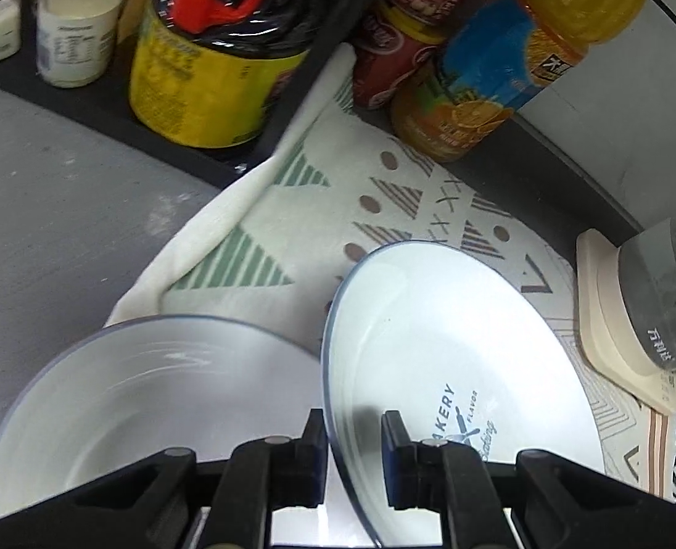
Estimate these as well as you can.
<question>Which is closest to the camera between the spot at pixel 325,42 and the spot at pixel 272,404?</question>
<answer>Between the spot at pixel 325,42 and the spot at pixel 272,404, the one closer to the camera is the spot at pixel 325,42.</answer>
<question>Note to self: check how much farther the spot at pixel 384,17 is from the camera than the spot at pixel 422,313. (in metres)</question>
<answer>The camera's distance to the spot at pixel 384,17 is greater than its distance to the spot at pixel 422,313 by 0.097 m.</answer>
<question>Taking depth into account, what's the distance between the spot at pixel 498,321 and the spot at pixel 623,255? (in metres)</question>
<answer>The spot at pixel 498,321 and the spot at pixel 623,255 sit about 0.268 m from each other.</answer>
